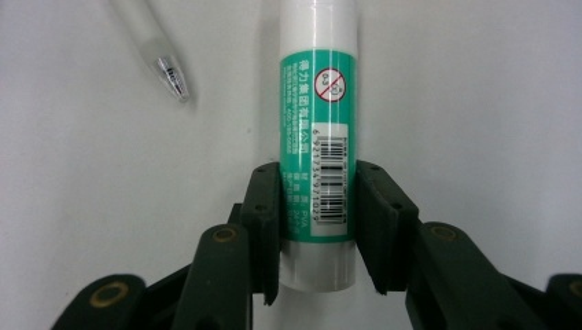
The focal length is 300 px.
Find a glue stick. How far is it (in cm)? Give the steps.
Location: (317, 21)
Edge pixels: (280, 145), (354, 145)
Size in pixels = 354 - 280 = 74 px
True size ≈ 2.1 cm
Depth = focal length × true size / size in pixels = 300 × 2.1 / 74 = 8.5 cm
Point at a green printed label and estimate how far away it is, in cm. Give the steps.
Location: (317, 72)
Edge pixels: (318, 50), (318, 241)
Size in pixels = 241 - 50 = 191 px
True size ≈ 5.1 cm
Depth = focal length × true size / size in pixels = 300 × 5.1 / 191 = 8.0 cm
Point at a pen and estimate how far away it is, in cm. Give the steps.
Location: (133, 13)
Edge pixels: (142, 54), (167, 39)
Size in pixels = √((167 - 142)² + (54 - 39)²) = 29 px
True size ≈ 1.1 cm
Depth = focal length × true size / size in pixels = 300 × 1.1 / 29 = 11.4 cm
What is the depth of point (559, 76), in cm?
11.1
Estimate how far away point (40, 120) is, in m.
0.118
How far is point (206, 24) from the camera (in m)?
0.117
